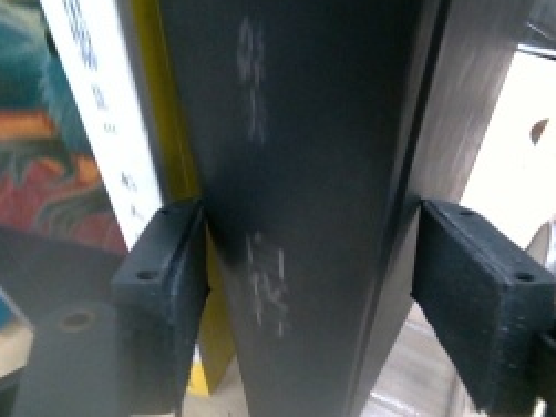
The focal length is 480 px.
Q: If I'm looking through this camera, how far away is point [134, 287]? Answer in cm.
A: Estimated at 7.0cm.
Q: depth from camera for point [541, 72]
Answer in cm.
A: It's 34.5cm away.
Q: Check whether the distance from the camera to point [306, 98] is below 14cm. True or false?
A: True
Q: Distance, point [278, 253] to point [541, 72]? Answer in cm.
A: About 33.6cm, straight-line.
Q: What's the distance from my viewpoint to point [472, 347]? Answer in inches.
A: Somewhere near 3.1in.
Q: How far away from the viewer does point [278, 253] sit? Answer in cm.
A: 8.7cm or so.
